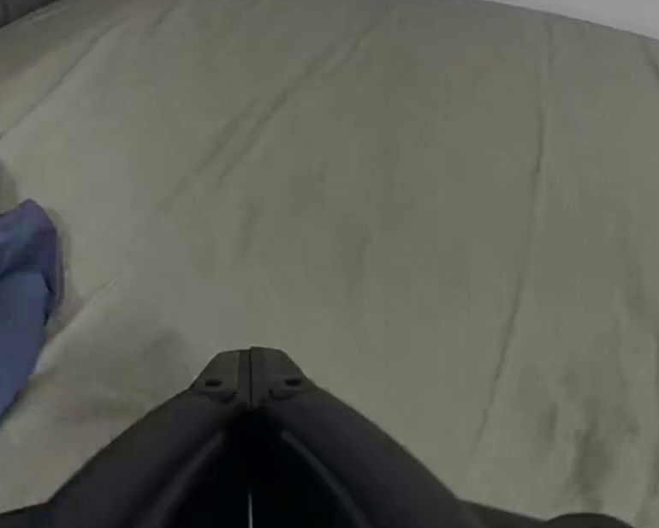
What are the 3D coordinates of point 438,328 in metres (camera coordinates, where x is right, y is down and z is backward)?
(0.073, 0.044, -0.324)

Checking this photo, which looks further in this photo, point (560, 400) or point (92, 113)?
point (92, 113)

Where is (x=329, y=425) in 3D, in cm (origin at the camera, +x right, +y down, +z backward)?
(0.1, 2.8, -8.4)

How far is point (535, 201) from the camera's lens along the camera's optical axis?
0.42 m

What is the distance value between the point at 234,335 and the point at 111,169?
212mm

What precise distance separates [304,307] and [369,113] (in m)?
0.26

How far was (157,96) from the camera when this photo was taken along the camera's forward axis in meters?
0.50

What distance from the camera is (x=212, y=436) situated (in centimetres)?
8.1

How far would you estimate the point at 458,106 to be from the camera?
1.732 feet

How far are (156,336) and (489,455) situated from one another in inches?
8.47

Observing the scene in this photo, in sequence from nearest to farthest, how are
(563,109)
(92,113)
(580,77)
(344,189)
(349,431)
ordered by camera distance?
1. (349,431)
2. (344,189)
3. (92,113)
4. (563,109)
5. (580,77)

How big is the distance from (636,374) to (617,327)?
41 millimetres

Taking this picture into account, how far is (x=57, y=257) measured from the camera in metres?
0.33

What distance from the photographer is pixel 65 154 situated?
1.349 ft

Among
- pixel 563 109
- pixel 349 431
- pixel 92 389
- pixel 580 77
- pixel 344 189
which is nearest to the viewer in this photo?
pixel 349 431

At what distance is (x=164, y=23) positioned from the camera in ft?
2.15

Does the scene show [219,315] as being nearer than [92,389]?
No

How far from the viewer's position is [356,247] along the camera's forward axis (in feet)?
1.21

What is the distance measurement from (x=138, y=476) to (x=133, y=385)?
0.23m

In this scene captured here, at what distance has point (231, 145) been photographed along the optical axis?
44.4 centimetres

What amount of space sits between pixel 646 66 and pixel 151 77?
0.81 m

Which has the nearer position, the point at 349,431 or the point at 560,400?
the point at 349,431

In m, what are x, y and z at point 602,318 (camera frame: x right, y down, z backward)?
(0.205, 0.049, -0.337)
